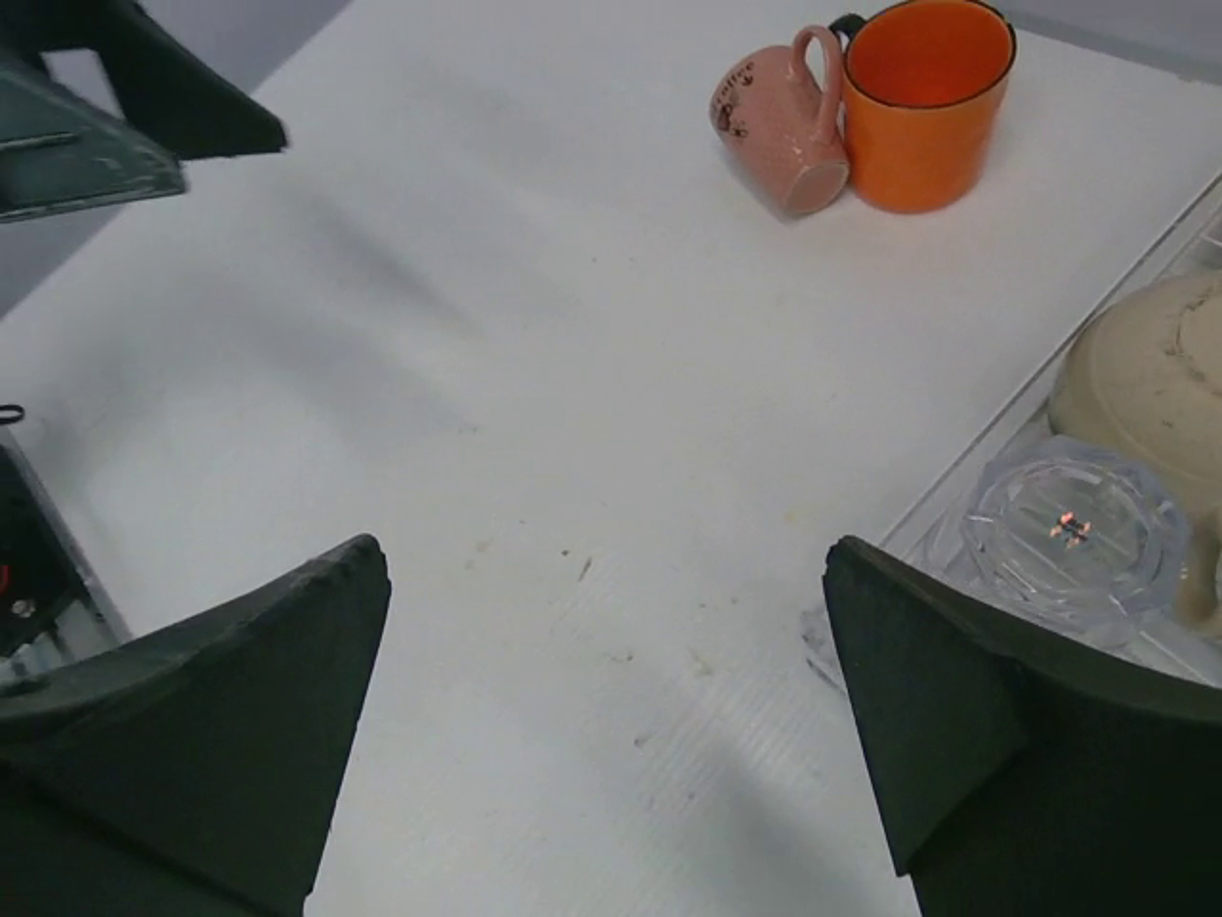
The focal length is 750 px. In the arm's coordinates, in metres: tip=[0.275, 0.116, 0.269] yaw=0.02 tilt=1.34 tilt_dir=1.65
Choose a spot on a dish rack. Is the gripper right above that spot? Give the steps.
Dish rack: at (1190, 247)
Spot straight below the gripper: (745, 715)
Gap right in the image ≈ 0.264 m
Gap up in the image ≈ 0.237 m
Image right, in the arm's axes = (cos(yaw), sin(yaw)) = (cos(0.02), sin(0.02)) = (1.000, 0.020)
Image up, in the arm's axes = (-sin(yaw), cos(yaw)) = (-0.020, 1.000)
Move = gap right × image right + gap up × image up = 0.264 × (1.000, 0.020) + 0.237 × (-0.020, 1.000) = (0.259, 0.242) m
Target = tip + move = (0.275, 0.116) + (0.259, 0.242) = (0.534, 0.358) m
Length of the move = √(0.259² + 0.242²) = 0.354 m
Lined up (within 0.02 m)? 0.354 ≥ 0.02, so no
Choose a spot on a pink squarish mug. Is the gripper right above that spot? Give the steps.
Pink squarish mug: at (770, 113)
Spot straight below the gripper: (745, 715)
Gap right in the image ≈ 0.048 m
Gap up in the image ≈ 0.337 m
Image right, in the arm's axes = (cos(yaw), sin(yaw)) = (cos(0.02), sin(0.02)) = (1.000, 0.020)
Image up, in the arm's axes = (-sin(yaw), cos(yaw)) = (-0.020, 1.000)
Move = gap right × image right + gap up × image up = 0.048 × (1.000, 0.020) + 0.337 × (-0.020, 1.000) = (0.041, 0.338) m
Target = tip + move = (0.275, 0.116) + (0.041, 0.338) = (0.316, 0.454) m
Length of the move = √(0.041² + 0.338²) = 0.340 m
Lined up (within 0.02 m)? 0.340 ≥ 0.02, so no
